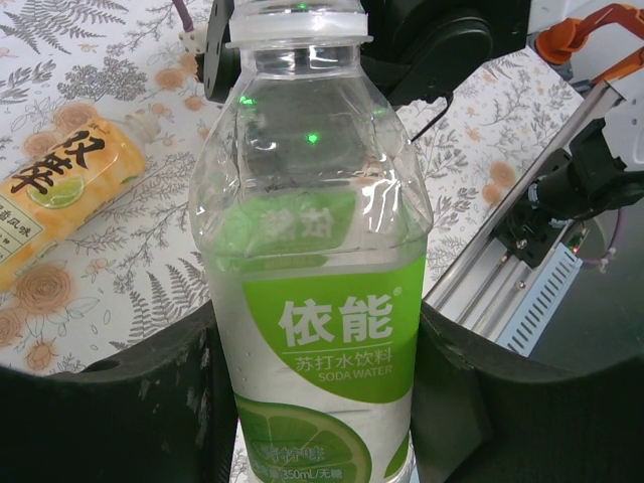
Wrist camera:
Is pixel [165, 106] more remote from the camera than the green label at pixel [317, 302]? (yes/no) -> Yes
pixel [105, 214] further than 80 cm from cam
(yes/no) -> No
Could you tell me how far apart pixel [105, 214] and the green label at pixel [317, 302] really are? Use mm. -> 349 mm
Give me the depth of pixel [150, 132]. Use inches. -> 14.7 in
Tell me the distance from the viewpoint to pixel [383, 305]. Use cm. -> 9.0 cm
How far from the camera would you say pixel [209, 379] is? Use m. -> 0.095 m
